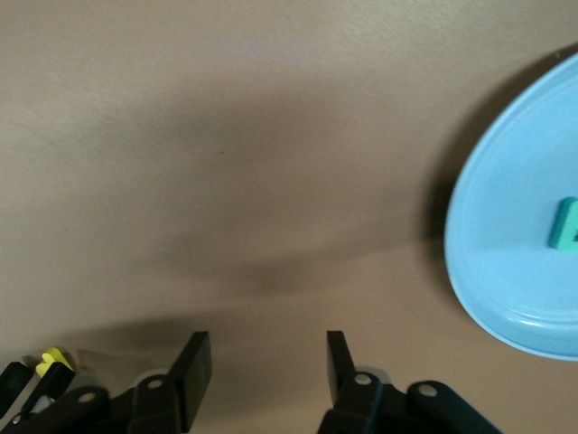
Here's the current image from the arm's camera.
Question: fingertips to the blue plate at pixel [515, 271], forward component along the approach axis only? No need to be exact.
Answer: 6 cm

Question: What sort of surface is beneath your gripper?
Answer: A plain beige surface

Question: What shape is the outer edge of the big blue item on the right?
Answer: Its visible edge is curved, like part of a circle.

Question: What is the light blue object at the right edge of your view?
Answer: Plate

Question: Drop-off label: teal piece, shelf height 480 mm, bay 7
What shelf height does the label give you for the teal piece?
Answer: The label gives a shelf height of 480 mm.

